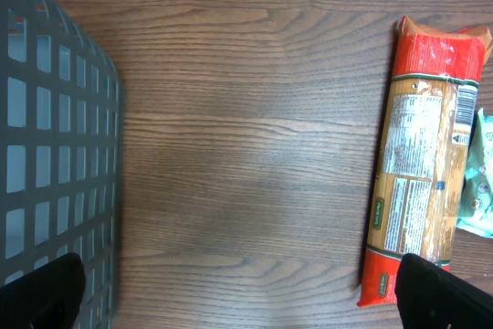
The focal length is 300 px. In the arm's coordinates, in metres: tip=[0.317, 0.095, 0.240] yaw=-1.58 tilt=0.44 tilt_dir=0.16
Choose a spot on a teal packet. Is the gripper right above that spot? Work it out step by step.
Teal packet: at (492, 208)
Where the gripper would land: (249, 191)
Error right in the picture ≈ 0.242 m
Error up in the picture ≈ -0.009 m
Picture right, in the arm's axes = (cos(yaw), sin(yaw)) = (cos(-1.58), sin(-1.58)) = (-0.009, -1.000)
Picture up, in the arm's axes = (-sin(yaw), cos(yaw)) = (1.000, -0.009)
Move = error right × picture right + error up × picture up = 0.242 × (-0.009, -1.000) + (-0.009) × (1.000, -0.009) = (-0.011, -0.242) m
New position = tip + move = (0.317, 0.095) + (-0.011, -0.242) = (0.306, -0.147) m
Length of the move = √((-0.011)² + (-0.242)²) = 0.242 m
Lined up (within 0.02 m)? 0.242 ≥ 0.02, so no
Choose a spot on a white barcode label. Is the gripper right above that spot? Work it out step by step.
White barcode label: at (467, 90)
Where the gripper would land: (249, 191)
Error right in the picture ≈ 0.213 m
Error up in the picture ≈ 0.107 m
Picture right, in the arm's axes = (cos(yaw), sin(yaw)) = (cos(-1.58), sin(-1.58)) = (-0.009, -1.000)
Picture up, in the arm's axes = (-sin(yaw), cos(yaw)) = (1.000, -0.009)
Move = error right × picture right + error up × picture up = 0.213 × (-0.009, -1.000) + 0.107 × (1.000, -0.009) = (0.105, -0.214) m
New position = tip + move = (0.317, 0.095) + (0.105, -0.214) = (0.422, -0.119) m
Length of the move = √(0.105² + (-0.214)²) = 0.238 m
Lined up (within 0.02 m)? 0.238 ≥ 0.02, so no
